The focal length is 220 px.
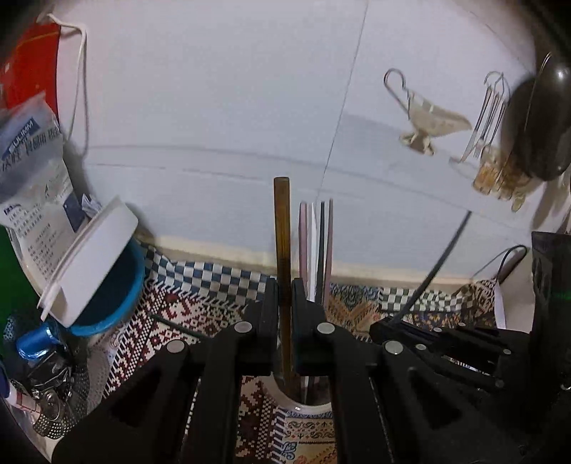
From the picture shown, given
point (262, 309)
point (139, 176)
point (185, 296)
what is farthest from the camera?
point (185, 296)

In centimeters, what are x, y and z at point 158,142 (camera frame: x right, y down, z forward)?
(-15.4, -10.6, 21.8)

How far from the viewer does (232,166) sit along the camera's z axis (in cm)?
24.1

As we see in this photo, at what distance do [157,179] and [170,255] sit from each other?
12.7 centimetres

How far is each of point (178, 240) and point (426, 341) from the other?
0.34 meters

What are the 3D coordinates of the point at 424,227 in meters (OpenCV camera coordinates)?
(0.208, -0.004, 0.284)

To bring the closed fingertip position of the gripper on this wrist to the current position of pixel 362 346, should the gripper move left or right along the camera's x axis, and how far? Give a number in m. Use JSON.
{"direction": "right", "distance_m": 0.028}

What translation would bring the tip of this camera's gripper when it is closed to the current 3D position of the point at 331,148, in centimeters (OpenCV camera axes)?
(4.9, -12.3, 9.1)

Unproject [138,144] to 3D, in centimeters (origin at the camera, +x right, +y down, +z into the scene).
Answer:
(-18.7, -10.8, 21.7)

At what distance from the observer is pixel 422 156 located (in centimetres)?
21.4

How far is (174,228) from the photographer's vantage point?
30.8 cm

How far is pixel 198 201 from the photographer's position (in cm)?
27.4

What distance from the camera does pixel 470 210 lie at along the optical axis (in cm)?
25.6

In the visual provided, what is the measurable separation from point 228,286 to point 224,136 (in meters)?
0.22

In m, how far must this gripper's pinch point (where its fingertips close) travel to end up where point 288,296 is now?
0.02

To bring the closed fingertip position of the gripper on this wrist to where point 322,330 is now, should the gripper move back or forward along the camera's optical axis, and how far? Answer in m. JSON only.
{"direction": "back", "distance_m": 0.055}

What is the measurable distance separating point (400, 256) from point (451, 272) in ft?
0.52

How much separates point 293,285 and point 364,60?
20.9 centimetres

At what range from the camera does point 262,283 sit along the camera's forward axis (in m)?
0.33

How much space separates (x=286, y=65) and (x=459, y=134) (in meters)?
0.22

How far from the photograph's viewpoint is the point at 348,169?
0.24 meters

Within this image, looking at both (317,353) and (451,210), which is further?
(451,210)

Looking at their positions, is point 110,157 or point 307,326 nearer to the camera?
point 307,326

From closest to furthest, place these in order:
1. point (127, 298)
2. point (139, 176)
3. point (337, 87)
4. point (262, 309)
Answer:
point (262, 309) → point (337, 87) → point (127, 298) → point (139, 176)

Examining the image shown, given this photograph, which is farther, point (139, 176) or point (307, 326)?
point (139, 176)

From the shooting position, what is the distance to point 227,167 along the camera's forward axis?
0.24 m

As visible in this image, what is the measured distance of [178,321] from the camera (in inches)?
10.55
